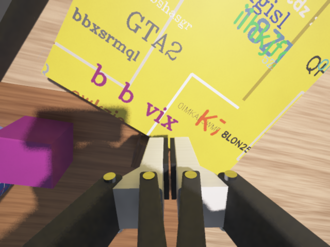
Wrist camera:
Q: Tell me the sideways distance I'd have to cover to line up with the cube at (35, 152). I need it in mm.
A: 85 millimetres to the left
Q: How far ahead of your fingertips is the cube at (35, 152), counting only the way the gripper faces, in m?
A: 0.007 metres
